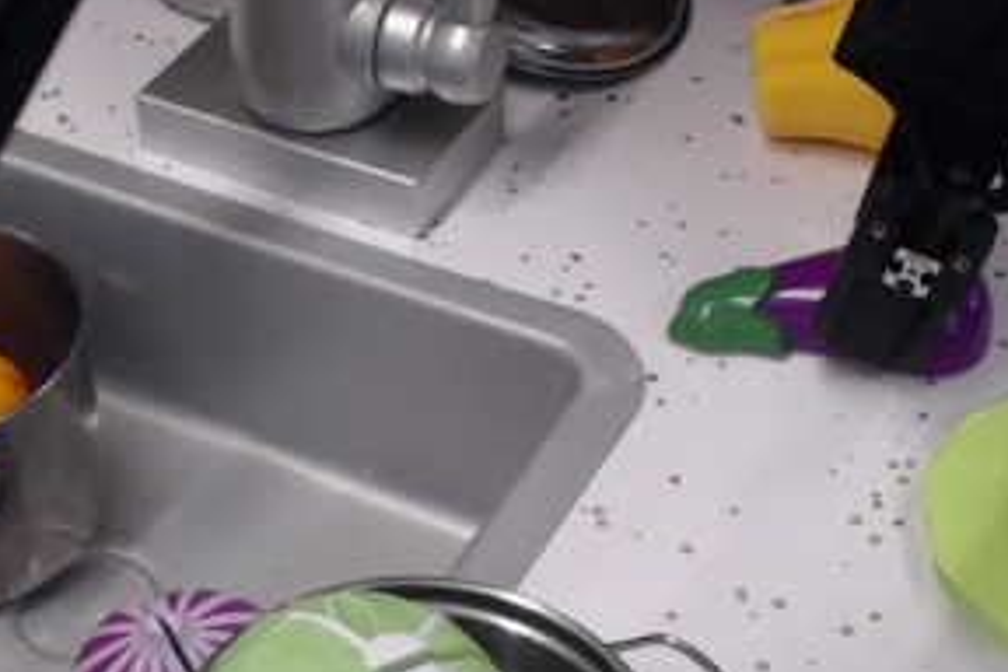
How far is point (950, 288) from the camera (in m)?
0.488
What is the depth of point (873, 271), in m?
0.493
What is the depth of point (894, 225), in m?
0.483
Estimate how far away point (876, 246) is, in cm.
48.8
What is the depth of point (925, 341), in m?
0.503
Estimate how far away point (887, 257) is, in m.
0.489
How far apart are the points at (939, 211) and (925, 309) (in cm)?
4.0
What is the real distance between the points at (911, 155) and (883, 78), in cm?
6.6
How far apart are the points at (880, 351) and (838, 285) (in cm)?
2.5
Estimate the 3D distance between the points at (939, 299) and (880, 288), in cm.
1.8
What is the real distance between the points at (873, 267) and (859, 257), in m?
0.004
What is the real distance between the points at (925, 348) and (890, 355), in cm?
1.2
